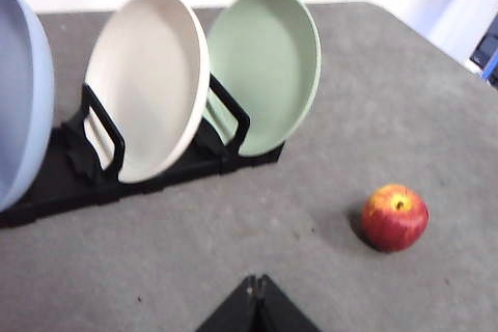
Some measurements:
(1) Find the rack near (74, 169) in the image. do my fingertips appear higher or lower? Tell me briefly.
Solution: In the image, the fingertips appear lower than the rack near (74, 169).
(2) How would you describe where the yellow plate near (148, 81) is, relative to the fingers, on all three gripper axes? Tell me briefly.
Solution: 0.121 m to the left, 0.007 m up and 0.430 m forward.
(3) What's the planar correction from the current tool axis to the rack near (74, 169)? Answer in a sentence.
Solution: It's 0.200 m to the left and 0.082 m down in the gripper's frame.
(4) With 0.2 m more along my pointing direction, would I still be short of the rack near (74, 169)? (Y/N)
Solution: Y
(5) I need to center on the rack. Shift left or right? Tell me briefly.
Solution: left
